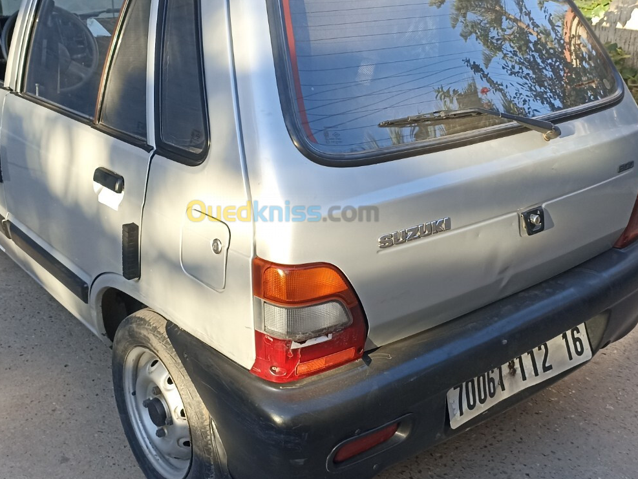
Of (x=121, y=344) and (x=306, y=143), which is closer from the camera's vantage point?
(x=306, y=143)

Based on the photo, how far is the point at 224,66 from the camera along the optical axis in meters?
1.91

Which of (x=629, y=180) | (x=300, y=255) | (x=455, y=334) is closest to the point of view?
(x=300, y=255)

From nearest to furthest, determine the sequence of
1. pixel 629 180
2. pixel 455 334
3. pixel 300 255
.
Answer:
pixel 300 255, pixel 455 334, pixel 629 180

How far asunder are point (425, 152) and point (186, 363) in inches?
35.1

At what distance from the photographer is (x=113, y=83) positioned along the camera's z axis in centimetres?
233

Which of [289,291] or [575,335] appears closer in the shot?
[289,291]

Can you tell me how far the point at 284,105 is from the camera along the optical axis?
6.08 feet

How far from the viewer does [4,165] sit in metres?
2.94

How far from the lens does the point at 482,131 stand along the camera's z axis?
2.19 meters

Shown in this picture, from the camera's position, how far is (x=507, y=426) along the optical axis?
291 cm

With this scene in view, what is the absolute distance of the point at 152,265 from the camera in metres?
2.15

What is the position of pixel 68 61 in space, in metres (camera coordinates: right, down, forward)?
(-0.92, -0.65, 2.62)

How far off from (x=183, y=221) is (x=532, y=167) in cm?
104

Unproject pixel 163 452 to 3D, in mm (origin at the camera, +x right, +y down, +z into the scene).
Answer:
(-526, 718, 2481)

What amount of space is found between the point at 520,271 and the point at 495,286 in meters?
0.11

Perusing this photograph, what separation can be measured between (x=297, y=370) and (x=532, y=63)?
131 cm

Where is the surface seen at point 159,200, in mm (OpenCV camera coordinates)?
(-454, -111, 2071)

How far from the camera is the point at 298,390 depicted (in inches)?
73.2

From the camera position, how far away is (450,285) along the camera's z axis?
81.8 inches

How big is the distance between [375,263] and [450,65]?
71cm

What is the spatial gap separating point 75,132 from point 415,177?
1208 millimetres

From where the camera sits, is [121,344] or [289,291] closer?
[289,291]
